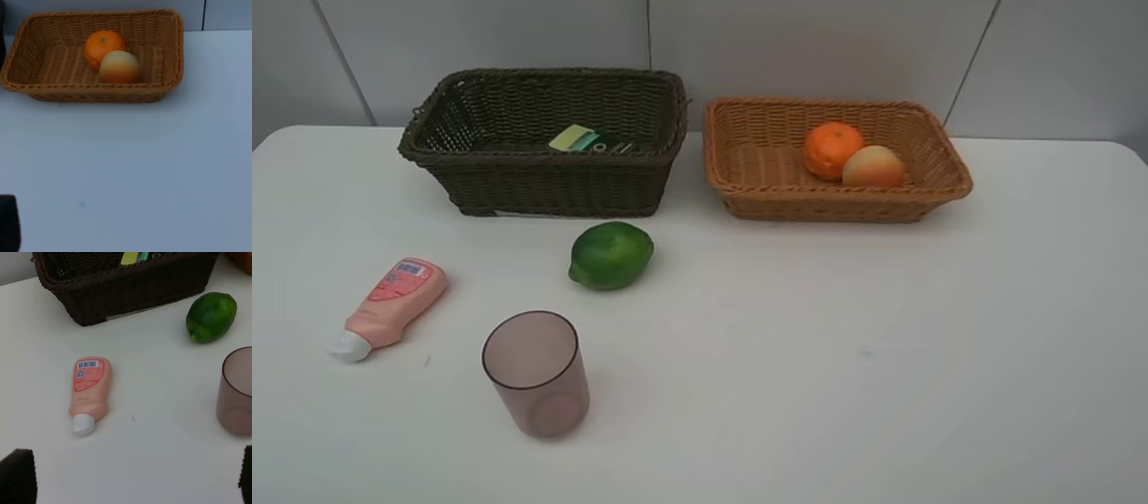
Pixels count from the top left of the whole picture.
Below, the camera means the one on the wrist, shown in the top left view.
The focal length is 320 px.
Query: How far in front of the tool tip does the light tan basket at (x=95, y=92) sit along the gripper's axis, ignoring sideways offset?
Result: 38.1 cm
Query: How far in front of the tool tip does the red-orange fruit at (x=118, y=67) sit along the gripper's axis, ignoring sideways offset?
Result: 40.1 cm
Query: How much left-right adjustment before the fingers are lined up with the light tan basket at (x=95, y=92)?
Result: left 6.0 cm
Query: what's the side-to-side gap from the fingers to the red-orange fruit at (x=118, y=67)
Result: left 2.4 cm
